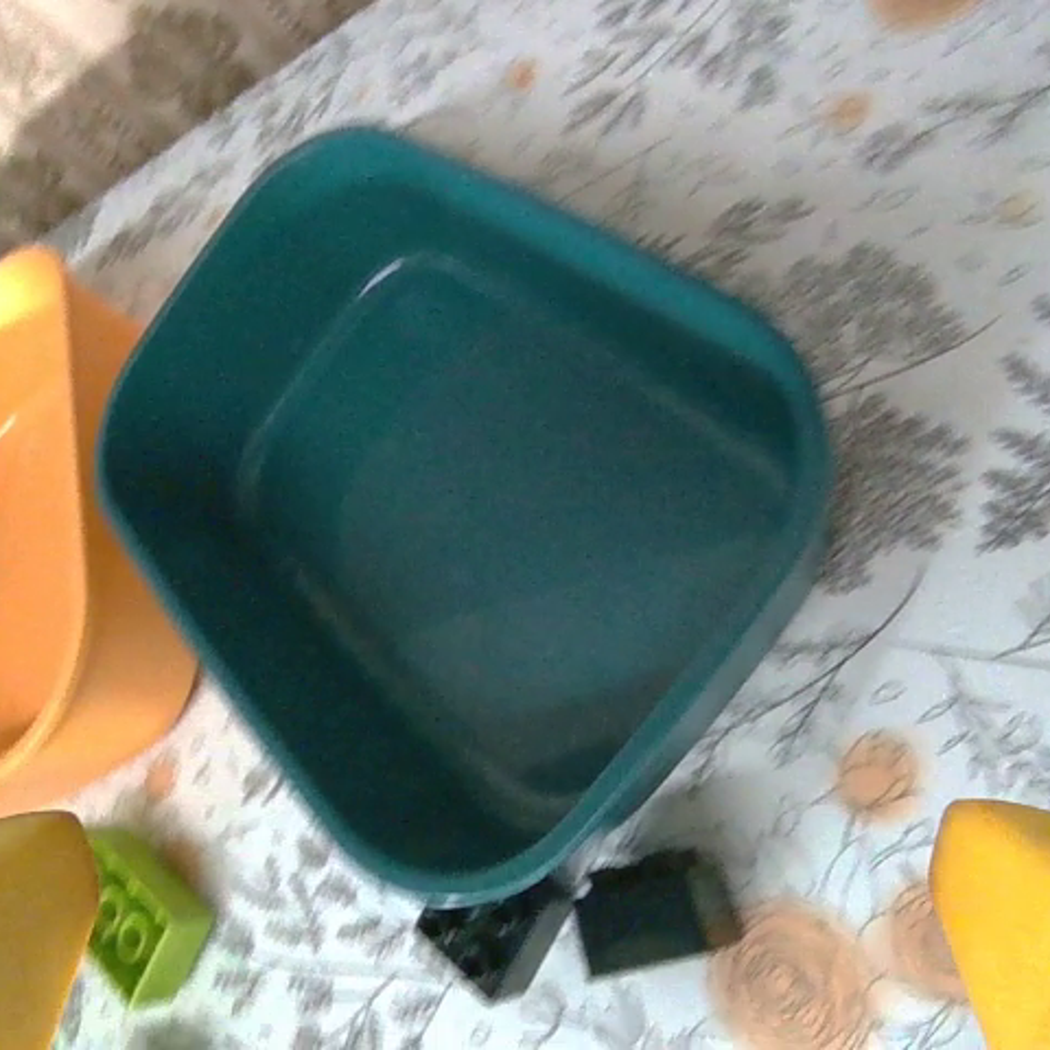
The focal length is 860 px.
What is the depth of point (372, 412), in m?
0.33
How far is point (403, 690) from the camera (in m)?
0.29
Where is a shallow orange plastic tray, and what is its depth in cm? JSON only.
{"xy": [7, 661], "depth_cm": 40.0}
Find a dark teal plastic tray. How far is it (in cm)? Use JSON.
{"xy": [460, 475], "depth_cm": 30.2}
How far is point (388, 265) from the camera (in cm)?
34.5
